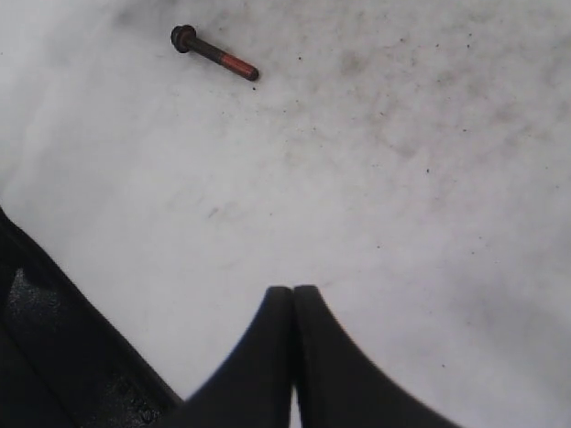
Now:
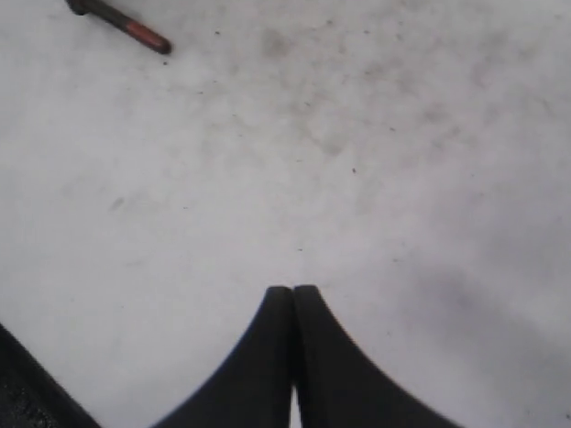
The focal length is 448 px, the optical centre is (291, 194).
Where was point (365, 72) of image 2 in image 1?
[436, 81]
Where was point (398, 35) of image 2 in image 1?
[466, 45]
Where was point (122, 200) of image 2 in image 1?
[216, 208]
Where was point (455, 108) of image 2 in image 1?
[527, 108]
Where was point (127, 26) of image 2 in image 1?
[222, 59]
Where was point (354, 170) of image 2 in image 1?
[428, 171]
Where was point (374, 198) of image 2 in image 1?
[449, 196]
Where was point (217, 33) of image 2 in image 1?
[300, 59]
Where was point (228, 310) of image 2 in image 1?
hidden
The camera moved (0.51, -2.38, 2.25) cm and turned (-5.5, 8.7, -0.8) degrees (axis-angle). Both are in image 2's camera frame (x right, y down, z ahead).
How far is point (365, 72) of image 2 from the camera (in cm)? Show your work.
Same point in image 1: (436, 81)
Lens distortion: small
With the camera's turn undone = (436, 81) rotated by (5.5, -8.7, 0.8) degrees = (369, 41)
Parallax in y = 41 - 72 = -31 px
Pixels from centre = 41 - 194 = -153 px
Depth = (focal length × move down - pixels from centre × move ahead) / parallax = (448 × (-2.38) - (-153) × 2.25) / (-31) = (-1066.24 - (-344.25)) / (-31) = -721.99 / (-31) = 23.3 cm
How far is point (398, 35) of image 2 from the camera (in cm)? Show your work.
Same point in image 1: (466, 45)
Lens distortion: small
With the camera's turn undone = (466, 45) rotated by (5.5, -8.7, 0.8) degrees = (398, 6)
Parallax in y = 6 - 35 = -29 px
Pixels from centre = 6 - 194 = -188 px
Depth = (focal length × move down - pixels from centre × move ahead) / parallax = (448 × (-2.38) - (-188) × 2.25) / (-29) = (-1066.24 - (-423)) / (-29) = -643.24 / (-29) = 22.2 cm
